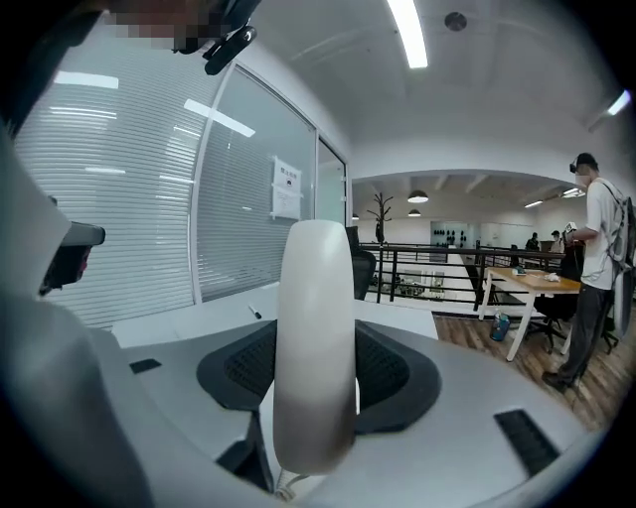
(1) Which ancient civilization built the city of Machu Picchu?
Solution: The Inca civilization built Machu Picchu.
(2) Of the surface at x=233, y=271 and the surface at x=394, y=171, which sits deeper in the scene? Tell me briefly.
Solution: Probably the surface at x=394, y=171.
(3) Please compare the point at x=315, y=336 and the surface at x=381, y=147 and say which is nearer to the camera. Answer in a sentence.
Solution: The closer one is the point at x=315, y=336.
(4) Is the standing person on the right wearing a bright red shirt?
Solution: No, it's white.
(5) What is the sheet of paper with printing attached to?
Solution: The sheet of paper is on the glass wall on the left.
(6) How far does the surface at x=440, y=311 lie from the point of view of this shot? Tell me briefly.
Solution: About 5.8 ft from the camera.
(7) Using depth, how far is the surface at x=194, y=169 from the point at x=315, y=336? Answer in a sentence.
Solution: I get 3.0 ft.
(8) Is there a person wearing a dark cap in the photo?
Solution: Yes, a person standing on the right is wearing a dark cap.
